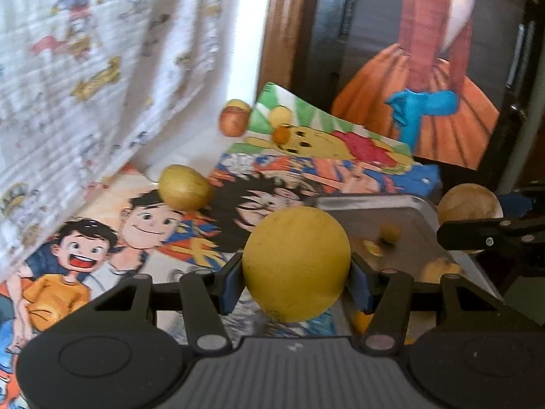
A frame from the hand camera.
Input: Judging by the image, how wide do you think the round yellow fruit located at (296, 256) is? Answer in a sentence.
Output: The width of the round yellow fruit located at (296, 256) is 5.3 centimeters.
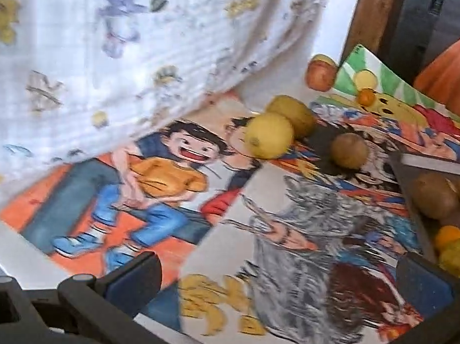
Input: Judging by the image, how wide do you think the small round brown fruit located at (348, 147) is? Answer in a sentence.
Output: The width of the small round brown fruit located at (348, 147) is 4.9 centimeters.
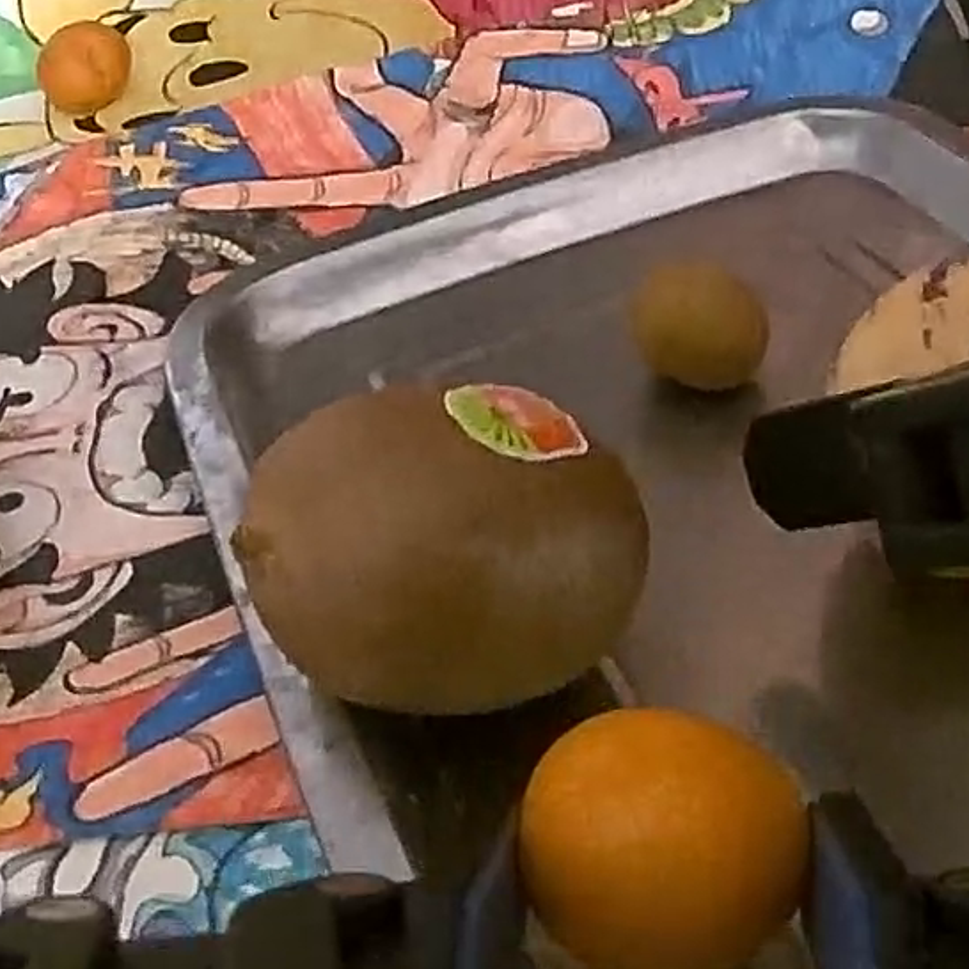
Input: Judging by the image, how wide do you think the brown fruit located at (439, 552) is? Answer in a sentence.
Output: The width of the brown fruit located at (439, 552) is 6.0 centimeters.
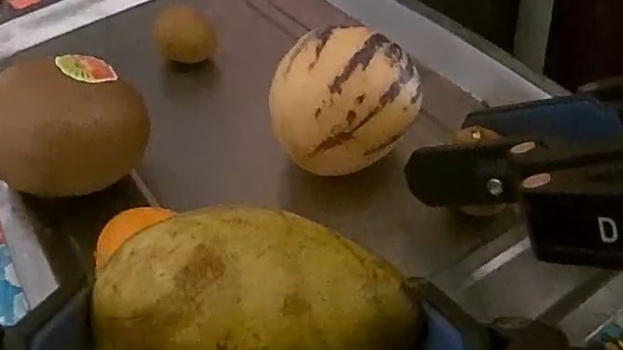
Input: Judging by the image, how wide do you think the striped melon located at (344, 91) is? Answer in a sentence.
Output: The width of the striped melon located at (344, 91) is 4.7 centimeters.
